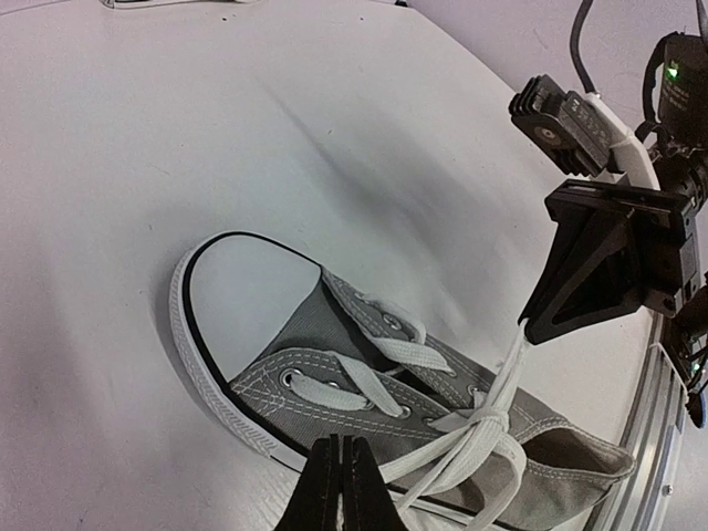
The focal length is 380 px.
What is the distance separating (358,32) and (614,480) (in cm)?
55.6

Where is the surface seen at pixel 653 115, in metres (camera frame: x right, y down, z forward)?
(0.210, -0.097, 0.184)

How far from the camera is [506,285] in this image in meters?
0.29

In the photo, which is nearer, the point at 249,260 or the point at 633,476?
the point at 249,260

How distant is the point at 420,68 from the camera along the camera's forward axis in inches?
18.50

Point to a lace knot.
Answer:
(487, 420)

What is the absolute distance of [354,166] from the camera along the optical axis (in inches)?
11.45

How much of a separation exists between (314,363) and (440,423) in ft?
0.19

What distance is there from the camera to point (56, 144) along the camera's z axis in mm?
195

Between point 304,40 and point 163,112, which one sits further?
point 304,40

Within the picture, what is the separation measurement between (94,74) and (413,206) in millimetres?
290

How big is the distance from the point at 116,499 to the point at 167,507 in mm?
23

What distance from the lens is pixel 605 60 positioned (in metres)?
0.48

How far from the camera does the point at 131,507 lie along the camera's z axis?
0.12 metres

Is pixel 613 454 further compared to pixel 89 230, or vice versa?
pixel 89 230

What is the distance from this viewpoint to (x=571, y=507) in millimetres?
144

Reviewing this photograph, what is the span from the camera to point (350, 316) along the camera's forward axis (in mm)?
158

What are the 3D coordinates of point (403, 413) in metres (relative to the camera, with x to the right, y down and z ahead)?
(0.024, 0.063, 0.143)
